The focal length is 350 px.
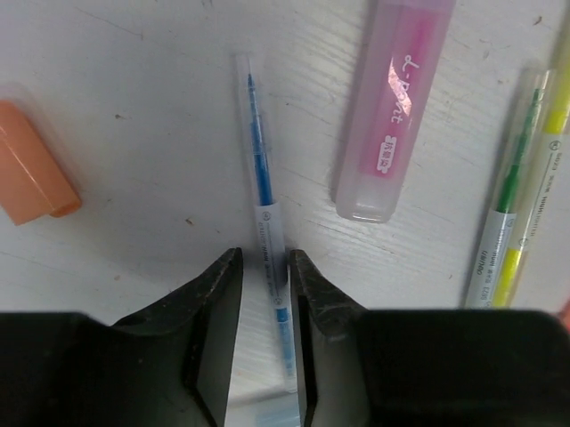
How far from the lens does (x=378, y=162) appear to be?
4.83 inches

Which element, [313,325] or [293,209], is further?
[293,209]

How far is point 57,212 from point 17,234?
0.080ft

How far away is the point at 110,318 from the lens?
160mm

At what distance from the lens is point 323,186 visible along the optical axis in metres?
0.139

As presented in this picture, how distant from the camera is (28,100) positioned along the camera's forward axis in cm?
12.2

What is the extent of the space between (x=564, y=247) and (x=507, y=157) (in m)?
0.056

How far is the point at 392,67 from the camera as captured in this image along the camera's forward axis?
112 millimetres

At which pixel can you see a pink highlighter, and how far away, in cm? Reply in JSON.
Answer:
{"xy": [397, 107], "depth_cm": 11.6}

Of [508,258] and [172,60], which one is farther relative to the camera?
[508,258]

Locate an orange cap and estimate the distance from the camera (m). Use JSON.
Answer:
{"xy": [31, 173], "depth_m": 0.118}

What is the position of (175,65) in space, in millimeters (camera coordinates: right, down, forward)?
(-36, -52, 120)

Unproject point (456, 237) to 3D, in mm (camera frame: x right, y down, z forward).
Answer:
(77, 9, 151)

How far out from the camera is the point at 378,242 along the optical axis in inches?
5.91

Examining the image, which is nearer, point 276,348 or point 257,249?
point 257,249

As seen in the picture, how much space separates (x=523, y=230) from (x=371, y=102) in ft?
0.279

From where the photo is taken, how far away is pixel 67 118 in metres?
0.126

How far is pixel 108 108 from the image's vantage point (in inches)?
4.91

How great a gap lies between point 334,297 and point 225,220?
6.6 cm
